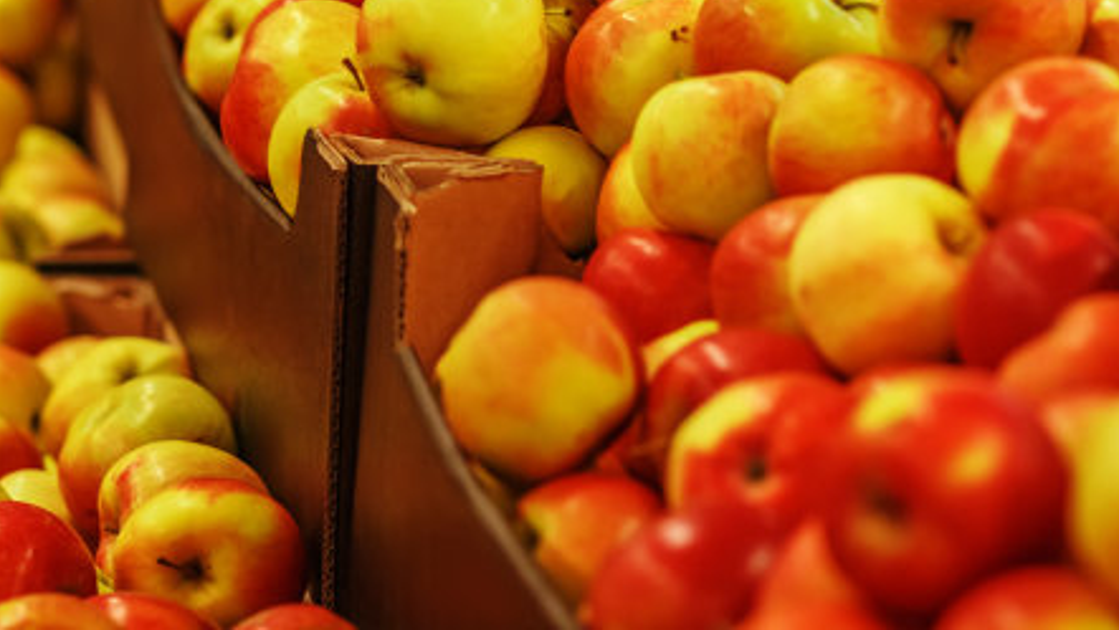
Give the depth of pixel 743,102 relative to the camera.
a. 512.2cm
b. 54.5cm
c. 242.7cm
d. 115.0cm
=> d
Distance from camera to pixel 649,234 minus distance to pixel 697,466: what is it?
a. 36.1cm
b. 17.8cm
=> b
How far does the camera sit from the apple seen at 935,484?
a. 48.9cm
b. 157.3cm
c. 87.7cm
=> c
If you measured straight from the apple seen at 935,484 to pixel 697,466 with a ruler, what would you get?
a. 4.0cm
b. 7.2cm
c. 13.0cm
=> c
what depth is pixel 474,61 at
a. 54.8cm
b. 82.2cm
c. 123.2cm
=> c
